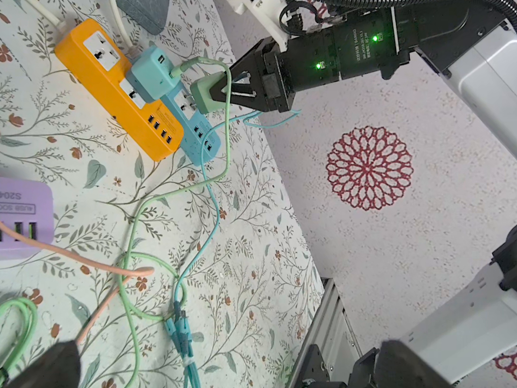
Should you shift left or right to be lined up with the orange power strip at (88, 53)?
With the gripper as reference, the orange power strip at (88, 53) sits to the left.
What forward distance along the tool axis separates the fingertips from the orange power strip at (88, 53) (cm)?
In the pointing direction, the distance still to close between the jaws and the orange power strip at (88, 53) is 27.4 cm.
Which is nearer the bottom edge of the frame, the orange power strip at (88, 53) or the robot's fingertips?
The robot's fingertips are closer to the bottom edge than the orange power strip at (88, 53).
